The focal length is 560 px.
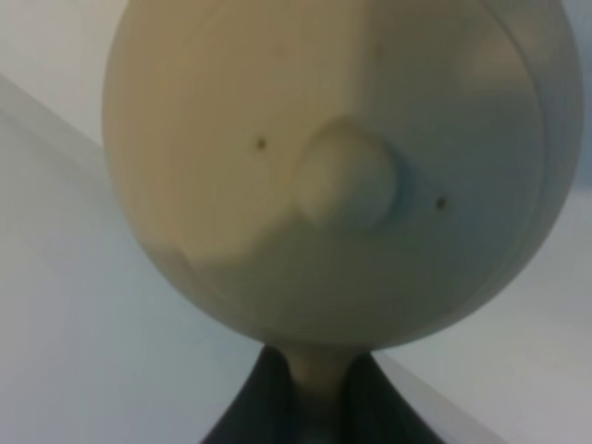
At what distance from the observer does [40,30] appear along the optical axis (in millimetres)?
344

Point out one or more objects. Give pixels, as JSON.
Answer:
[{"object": "brown teapot", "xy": [325, 166]}]

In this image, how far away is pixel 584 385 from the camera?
0.29m

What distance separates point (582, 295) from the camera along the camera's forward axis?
237 millimetres

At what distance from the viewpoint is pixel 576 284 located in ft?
0.77

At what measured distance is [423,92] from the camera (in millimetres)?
86

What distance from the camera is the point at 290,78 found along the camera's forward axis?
3.37 inches

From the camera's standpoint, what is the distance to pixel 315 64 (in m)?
0.09

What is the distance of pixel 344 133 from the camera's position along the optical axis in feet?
0.28

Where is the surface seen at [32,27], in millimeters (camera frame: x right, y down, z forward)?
(-159, -117, 345)
